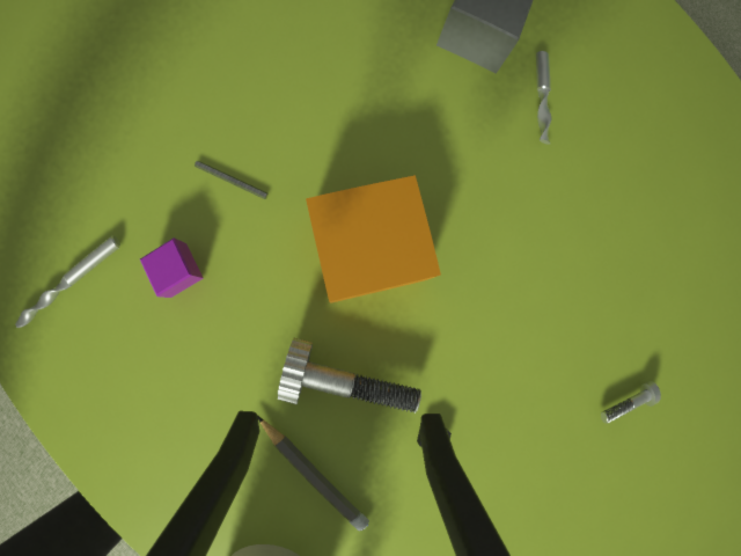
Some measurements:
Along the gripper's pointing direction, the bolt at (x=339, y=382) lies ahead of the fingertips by 8.1 centimeters.
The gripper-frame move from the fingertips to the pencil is 2.2 centimeters to the left, 10.3 centimeters down and 6.7 centimeters forward.
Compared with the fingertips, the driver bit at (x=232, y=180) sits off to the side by 7.8 centimeters to the left.
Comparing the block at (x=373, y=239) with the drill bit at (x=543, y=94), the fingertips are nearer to the block.
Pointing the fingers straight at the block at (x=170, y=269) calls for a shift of 10.7 centimeters to the left and 2.5 centimeters up.
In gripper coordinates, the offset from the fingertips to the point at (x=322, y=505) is 1.9 centimeters to the left, 13.0 centimeters down and 6.5 centimeters forward.
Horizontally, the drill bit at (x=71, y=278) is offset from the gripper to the left.
